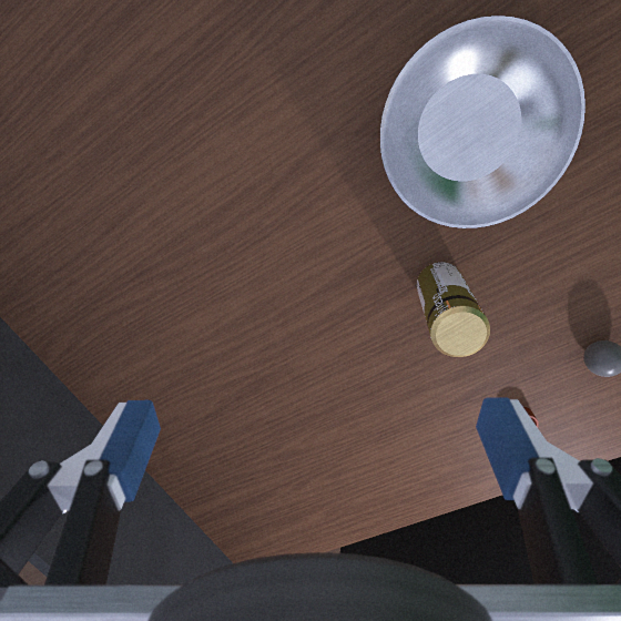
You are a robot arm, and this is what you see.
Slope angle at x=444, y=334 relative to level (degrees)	0 degrees
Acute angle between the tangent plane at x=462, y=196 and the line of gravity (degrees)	50 degrees
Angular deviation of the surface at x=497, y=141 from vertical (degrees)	90 degrees
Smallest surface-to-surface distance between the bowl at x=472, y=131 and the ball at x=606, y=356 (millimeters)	199 millimetres
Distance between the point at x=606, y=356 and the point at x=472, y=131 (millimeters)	294 millimetres
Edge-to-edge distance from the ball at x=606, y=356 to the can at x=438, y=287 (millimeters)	164 millimetres
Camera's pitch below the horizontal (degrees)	64 degrees
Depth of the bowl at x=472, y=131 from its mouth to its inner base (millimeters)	44 millimetres
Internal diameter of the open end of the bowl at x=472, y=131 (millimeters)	176 millimetres
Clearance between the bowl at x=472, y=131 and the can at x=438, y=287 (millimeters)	51 millimetres
